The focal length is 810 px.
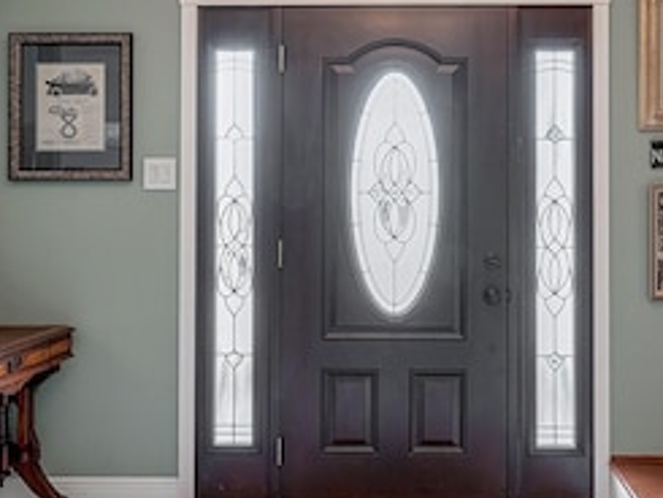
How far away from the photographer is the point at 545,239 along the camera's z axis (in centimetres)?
336

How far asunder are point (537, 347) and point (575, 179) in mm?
726

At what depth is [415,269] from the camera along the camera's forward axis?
3411 millimetres

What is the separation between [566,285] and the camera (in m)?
3.37

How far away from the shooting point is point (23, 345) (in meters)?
3.18

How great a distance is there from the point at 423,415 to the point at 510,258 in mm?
756

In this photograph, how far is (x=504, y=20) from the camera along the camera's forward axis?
10.8 feet

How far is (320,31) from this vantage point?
3384 millimetres

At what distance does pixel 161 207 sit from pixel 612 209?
190 centimetres

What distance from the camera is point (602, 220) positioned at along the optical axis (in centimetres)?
328

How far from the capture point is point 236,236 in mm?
3506

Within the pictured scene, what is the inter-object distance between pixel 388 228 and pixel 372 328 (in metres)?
0.43

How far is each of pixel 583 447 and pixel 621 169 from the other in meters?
1.18

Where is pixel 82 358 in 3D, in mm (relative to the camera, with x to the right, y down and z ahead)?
(-1032, 452, 3598)

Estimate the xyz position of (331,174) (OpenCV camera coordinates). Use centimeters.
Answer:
(1, -32, 342)

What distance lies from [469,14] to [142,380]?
81.3 inches

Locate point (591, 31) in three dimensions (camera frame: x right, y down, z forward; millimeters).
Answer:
(1099, -919, 3276)

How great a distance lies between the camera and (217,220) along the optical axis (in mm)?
3514
